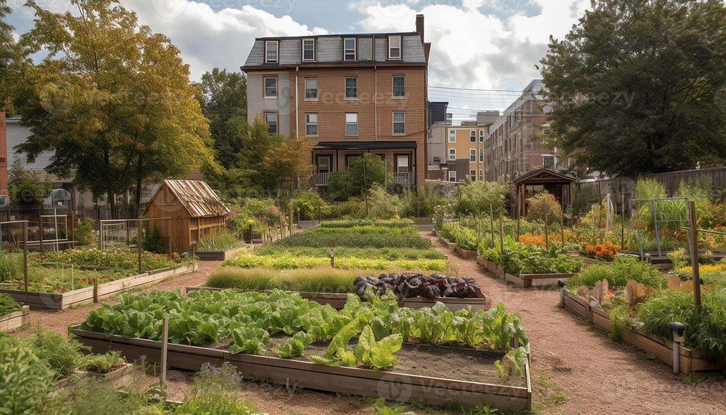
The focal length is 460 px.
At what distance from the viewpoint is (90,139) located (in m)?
20.2

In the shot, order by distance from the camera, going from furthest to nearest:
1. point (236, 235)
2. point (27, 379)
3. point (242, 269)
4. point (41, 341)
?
point (236, 235) → point (242, 269) → point (41, 341) → point (27, 379)

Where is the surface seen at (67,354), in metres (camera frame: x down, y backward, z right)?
(1.33, -4.19, -2.67)

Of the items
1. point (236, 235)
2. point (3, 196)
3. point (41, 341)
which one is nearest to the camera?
point (41, 341)

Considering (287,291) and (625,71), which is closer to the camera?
(287,291)

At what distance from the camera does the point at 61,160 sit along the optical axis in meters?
23.1

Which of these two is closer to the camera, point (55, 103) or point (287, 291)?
point (287, 291)

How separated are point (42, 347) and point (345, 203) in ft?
78.4

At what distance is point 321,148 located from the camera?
3428 cm

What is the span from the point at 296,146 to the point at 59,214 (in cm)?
1385

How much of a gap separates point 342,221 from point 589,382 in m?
16.7

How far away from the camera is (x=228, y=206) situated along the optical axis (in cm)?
2127

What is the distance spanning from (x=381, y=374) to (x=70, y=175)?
24479 mm

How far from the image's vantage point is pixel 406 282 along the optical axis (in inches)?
305

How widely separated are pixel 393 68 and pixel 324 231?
2071 cm

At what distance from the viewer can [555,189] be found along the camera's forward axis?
26188 mm

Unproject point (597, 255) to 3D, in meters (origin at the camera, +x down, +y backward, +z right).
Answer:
(1.18, -11.45, 5.80)

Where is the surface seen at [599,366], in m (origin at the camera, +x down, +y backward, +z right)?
(1.91, -5.55, 2.83)

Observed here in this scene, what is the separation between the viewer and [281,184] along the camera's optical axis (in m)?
31.3

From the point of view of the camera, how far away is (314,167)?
1271 inches

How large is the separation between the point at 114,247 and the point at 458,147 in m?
67.5

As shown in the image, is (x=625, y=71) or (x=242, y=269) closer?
(x=242, y=269)

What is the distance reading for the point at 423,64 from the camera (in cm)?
3459
